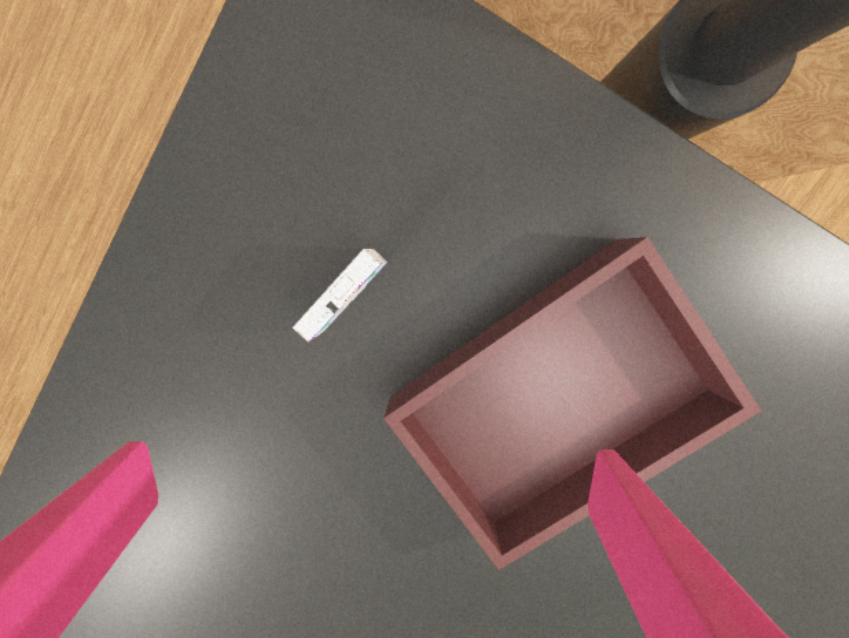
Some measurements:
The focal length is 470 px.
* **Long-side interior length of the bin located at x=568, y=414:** 19.6 centimeters
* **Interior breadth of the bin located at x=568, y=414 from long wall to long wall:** 12.6 centimeters
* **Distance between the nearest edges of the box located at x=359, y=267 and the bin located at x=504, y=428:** 7.5 centimeters
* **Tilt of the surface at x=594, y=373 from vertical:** 90°
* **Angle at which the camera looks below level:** 82°
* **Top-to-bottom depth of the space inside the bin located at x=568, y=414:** 4.3 centimeters
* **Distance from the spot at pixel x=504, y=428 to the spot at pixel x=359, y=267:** 17.3 centimeters
